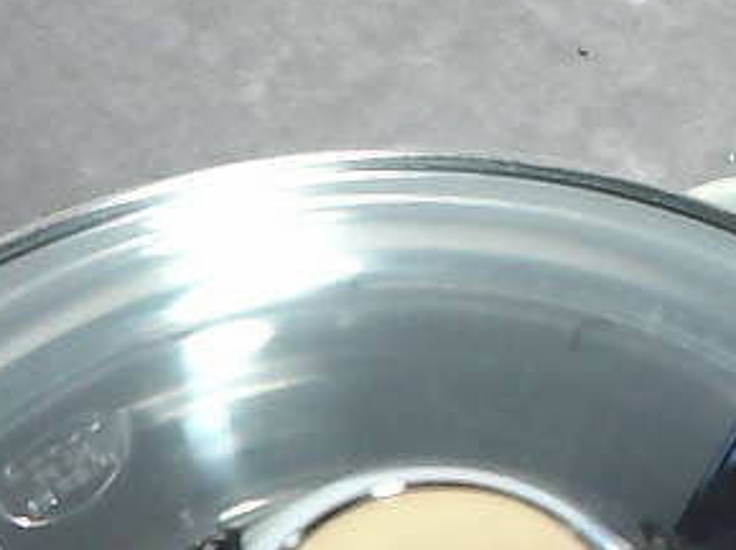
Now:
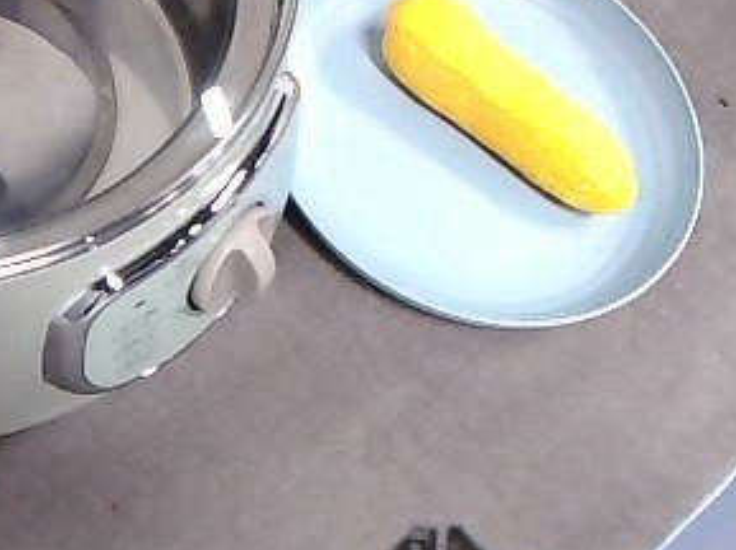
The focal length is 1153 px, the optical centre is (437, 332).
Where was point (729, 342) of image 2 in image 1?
out of view
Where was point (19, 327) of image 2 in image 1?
out of view
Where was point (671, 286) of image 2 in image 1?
out of view
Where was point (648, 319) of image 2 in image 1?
out of view
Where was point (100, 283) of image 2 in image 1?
out of view
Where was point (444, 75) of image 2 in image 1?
out of view
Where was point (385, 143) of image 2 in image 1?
out of view
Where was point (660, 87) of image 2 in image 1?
out of view
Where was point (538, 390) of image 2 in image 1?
out of view
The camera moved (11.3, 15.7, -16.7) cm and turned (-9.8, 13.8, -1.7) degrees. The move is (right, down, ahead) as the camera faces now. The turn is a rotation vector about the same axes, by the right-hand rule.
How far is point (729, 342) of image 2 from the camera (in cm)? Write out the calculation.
Same point in image 1: out of view, so can't triangulate
Depth ≈ 50.8 cm
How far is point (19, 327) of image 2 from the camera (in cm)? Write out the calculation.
Same point in image 1: out of view, so can't triangulate
Depth ≈ 31.9 cm
